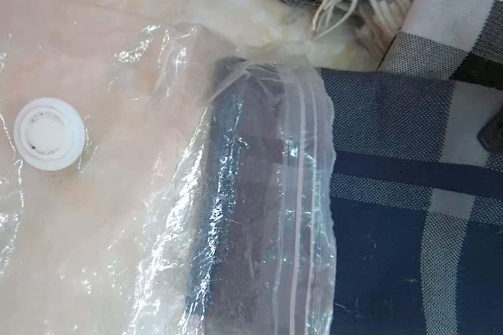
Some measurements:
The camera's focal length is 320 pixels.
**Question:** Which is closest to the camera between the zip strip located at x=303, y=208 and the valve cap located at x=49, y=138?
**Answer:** The zip strip.

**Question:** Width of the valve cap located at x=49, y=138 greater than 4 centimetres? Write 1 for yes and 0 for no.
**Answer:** 1

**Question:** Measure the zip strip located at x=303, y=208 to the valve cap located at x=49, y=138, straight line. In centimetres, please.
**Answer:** Roughly 21.5 centimetres.

